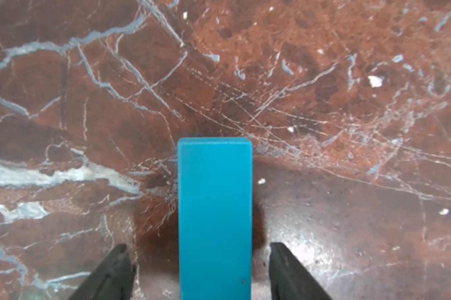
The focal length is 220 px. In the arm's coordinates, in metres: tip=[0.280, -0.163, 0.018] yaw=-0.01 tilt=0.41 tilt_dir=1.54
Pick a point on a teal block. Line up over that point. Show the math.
Teal block: at (214, 234)
Where the gripper would land: (198, 255)
Offset right in the image ≈ 0.006 m
Offset up in the image ≈ 0.011 m
Image right, in the arm's axes = (cos(yaw), sin(yaw)) = (cos(-0.01), sin(-0.01)) = (1.000, -0.010)
Image up, in the arm's axes = (-sin(yaw), cos(yaw)) = (0.010, 1.000)
Move = offset right × image right + offset up × image up = 0.006 × (1.000, -0.010) + 0.011 × (0.010, 1.000) = (0.006, 0.011) m
New position = tip + move = (0.280, -0.163) + (0.006, 0.011) = (0.286, -0.152) m
Distance to move = √(0.006² + 0.011²) = 0.013 m
Lined up already (within 0.02 m)? 0.013 < 0.02, so yes
